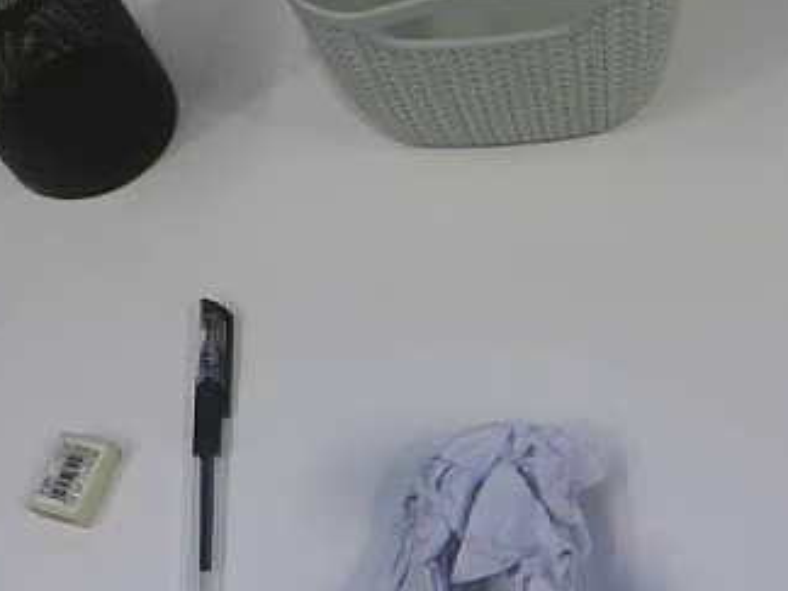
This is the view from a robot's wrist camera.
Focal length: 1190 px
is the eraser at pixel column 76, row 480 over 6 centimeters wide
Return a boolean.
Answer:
false
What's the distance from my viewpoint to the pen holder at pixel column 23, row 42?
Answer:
It's about 43.9 centimeters away.
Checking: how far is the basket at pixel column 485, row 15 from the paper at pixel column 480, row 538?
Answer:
Straight line: 17.9 centimeters.
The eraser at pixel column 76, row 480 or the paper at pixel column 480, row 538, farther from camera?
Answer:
The eraser is deeper.
